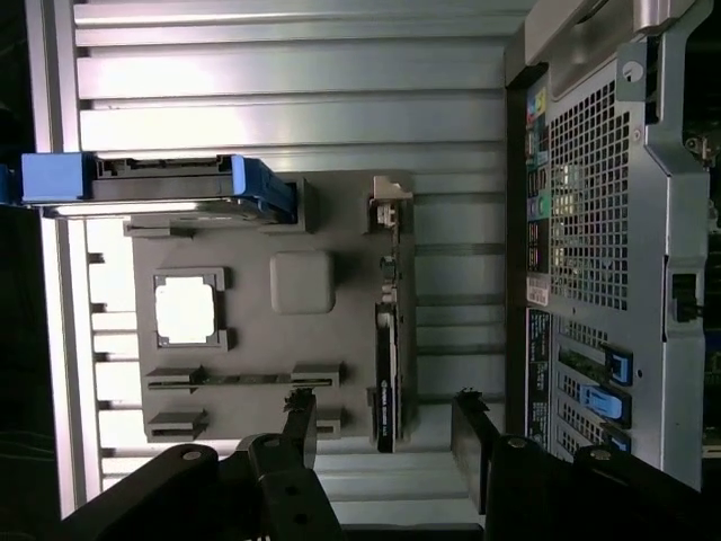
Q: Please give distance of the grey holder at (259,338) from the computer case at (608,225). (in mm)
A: 250 mm
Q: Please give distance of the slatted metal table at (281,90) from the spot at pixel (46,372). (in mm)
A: 1243 mm
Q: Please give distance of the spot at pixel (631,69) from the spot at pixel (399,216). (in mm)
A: 138 mm
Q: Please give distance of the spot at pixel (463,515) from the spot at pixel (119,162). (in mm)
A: 353 mm
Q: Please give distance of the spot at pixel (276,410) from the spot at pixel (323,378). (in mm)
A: 53 mm
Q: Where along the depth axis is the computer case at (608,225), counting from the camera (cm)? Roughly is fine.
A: 22 cm
